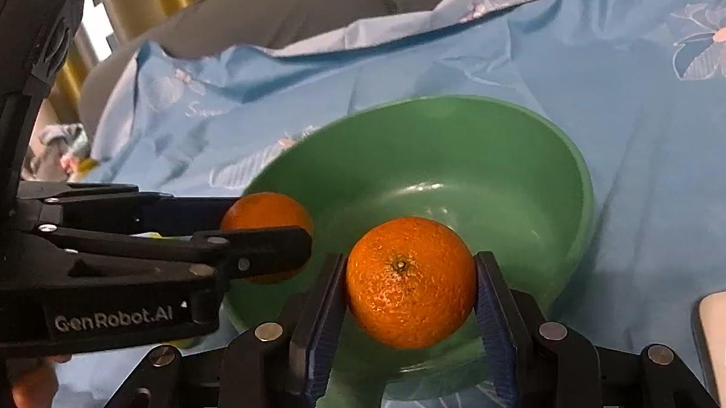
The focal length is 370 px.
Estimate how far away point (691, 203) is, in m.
0.224
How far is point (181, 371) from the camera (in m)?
0.061
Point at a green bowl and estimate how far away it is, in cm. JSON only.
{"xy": [481, 166], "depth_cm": 26.7}
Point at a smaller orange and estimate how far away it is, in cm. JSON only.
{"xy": [411, 273], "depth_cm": 10.0}
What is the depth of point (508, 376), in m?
0.070
